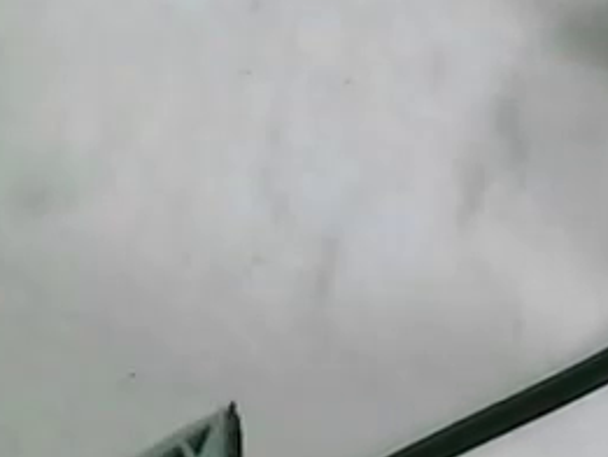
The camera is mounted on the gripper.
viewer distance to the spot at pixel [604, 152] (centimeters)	17
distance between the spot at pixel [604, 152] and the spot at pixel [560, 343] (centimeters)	3
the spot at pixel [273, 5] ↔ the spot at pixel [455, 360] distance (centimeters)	7
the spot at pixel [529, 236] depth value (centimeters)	17
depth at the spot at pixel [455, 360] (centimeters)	17
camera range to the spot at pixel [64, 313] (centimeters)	18
